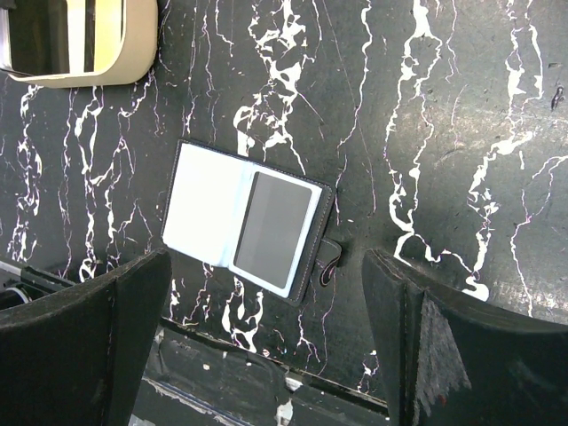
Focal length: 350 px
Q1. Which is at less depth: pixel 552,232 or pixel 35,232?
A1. Pixel 552,232 is nearer the lens.

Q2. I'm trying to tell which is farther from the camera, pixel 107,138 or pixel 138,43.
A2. Pixel 107,138 is further away.

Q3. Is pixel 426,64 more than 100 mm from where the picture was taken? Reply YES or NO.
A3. YES

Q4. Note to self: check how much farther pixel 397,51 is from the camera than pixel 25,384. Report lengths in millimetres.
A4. by 179 mm

